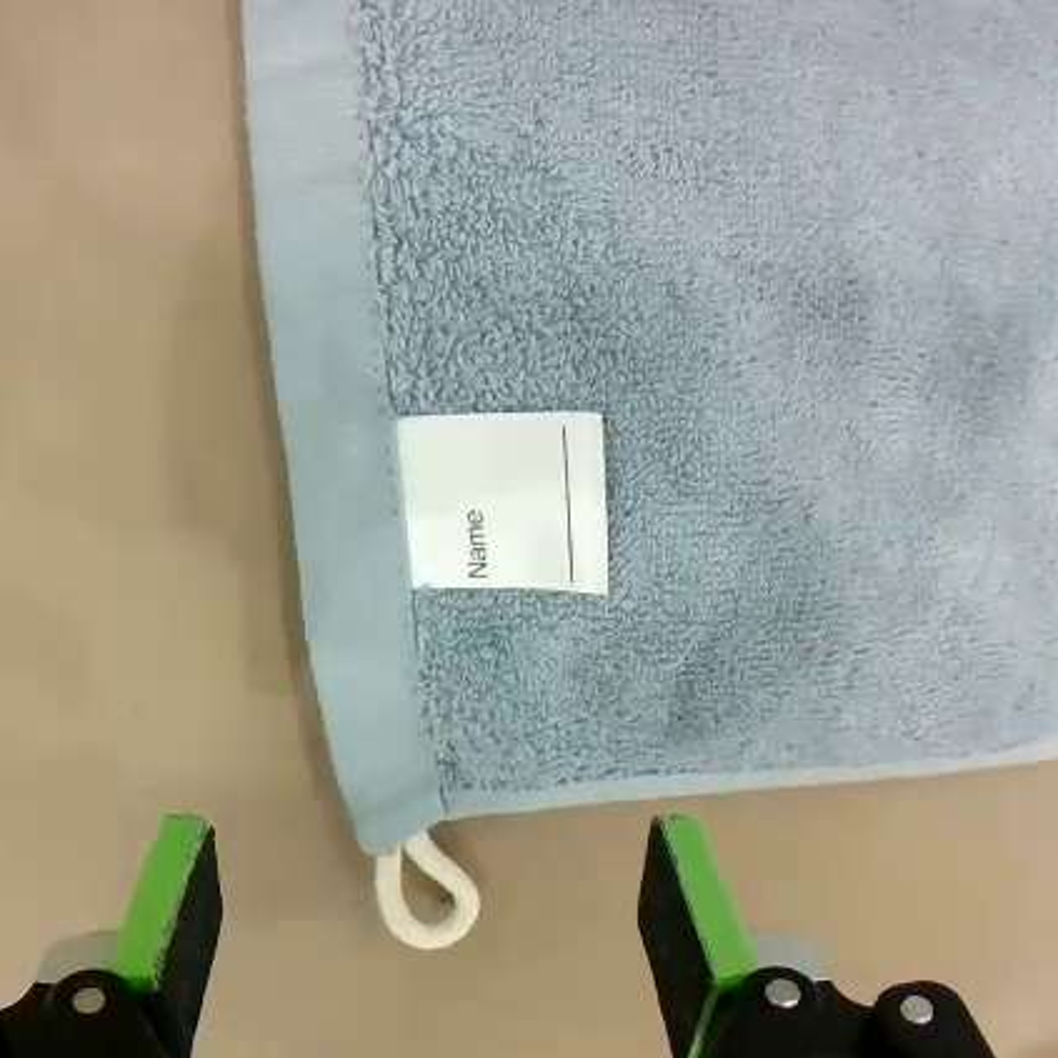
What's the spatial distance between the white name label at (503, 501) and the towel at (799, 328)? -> 5.9 cm
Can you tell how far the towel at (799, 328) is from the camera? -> 13.6 cm
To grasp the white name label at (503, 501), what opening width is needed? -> 3.4 cm
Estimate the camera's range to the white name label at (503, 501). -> 15.1 cm
